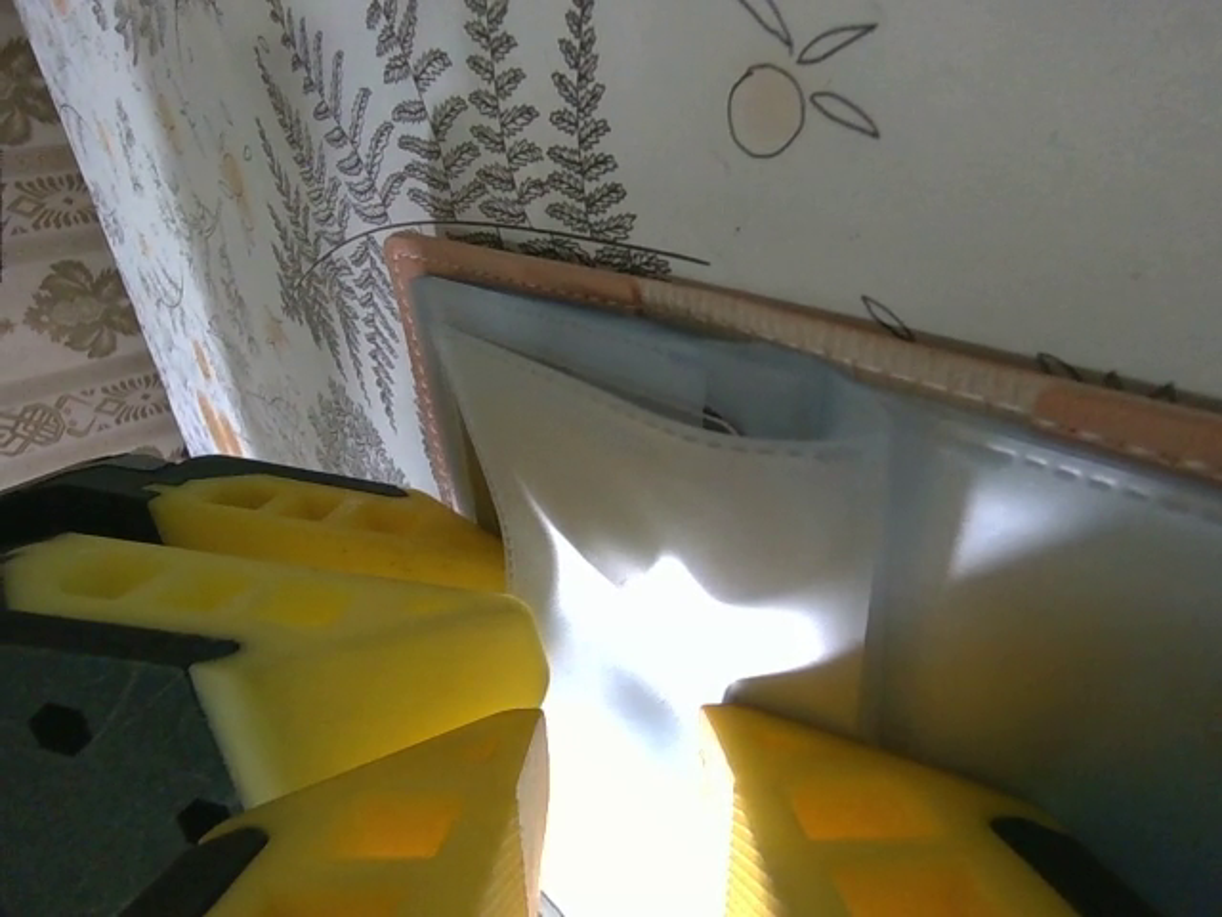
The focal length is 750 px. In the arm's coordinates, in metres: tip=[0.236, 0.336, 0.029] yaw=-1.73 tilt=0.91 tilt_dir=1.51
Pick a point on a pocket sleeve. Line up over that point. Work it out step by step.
Pocket sleeve: at (650, 554)
Going straight down, the gripper lands at: (700, 692)
Error right in the image ~ -0.010 m
Error up in the image ~ 0.018 m
Image right, in the arm's axes = (cos(yaw), sin(yaw)) = (cos(-1.73), sin(-1.73)) = (-0.159, -0.987)
Image up, in the arm's axes = (-sin(yaw), cos(yaw)) = (0.987, -0.159)
Move = error right * image right + error up * image up = -0.010 * (-0.159, -0.987) + 0.018 * (0.987, -0.159) = (0.019, 0.007) m
Goal = tip + move = (0.236, 0.336) + (0.019, 0.007) = (0.255, 0.343) m
Length of the move = sqrt(0.019**2 + 0.007**2) = 0.02025 m
Lined up before the move (within 0.02 m)? 0.02025 >= 0.02, so no
